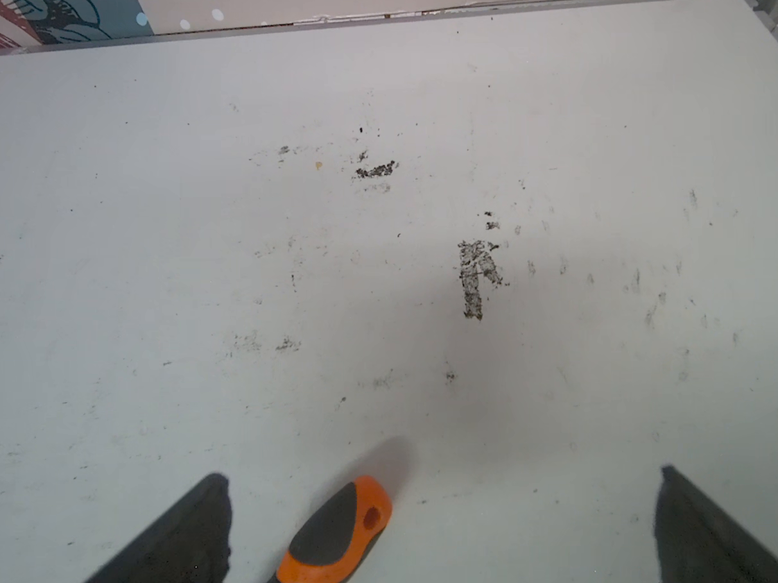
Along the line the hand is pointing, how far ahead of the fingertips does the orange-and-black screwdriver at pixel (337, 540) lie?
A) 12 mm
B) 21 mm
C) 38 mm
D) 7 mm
C)
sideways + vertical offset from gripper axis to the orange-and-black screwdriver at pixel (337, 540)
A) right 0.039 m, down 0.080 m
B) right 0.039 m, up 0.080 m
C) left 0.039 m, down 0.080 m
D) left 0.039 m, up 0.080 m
C)
